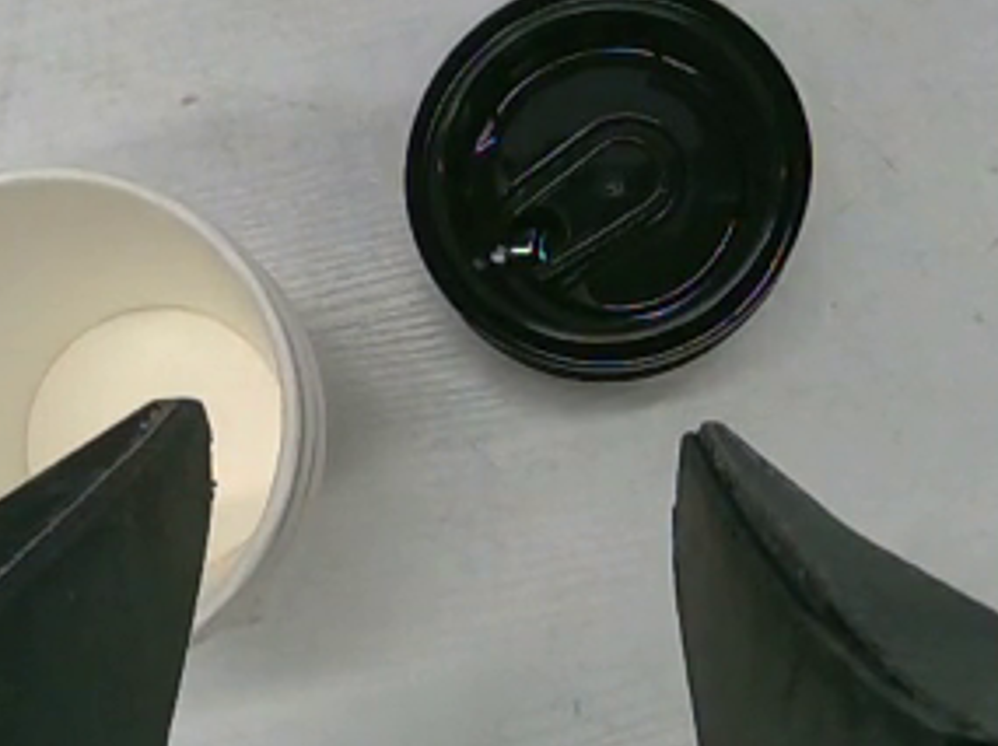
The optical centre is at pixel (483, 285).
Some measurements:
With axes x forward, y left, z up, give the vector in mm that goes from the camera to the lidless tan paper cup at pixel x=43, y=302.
286, 91, -4
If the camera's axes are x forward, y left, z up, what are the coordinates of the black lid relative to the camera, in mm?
318, -30, 32
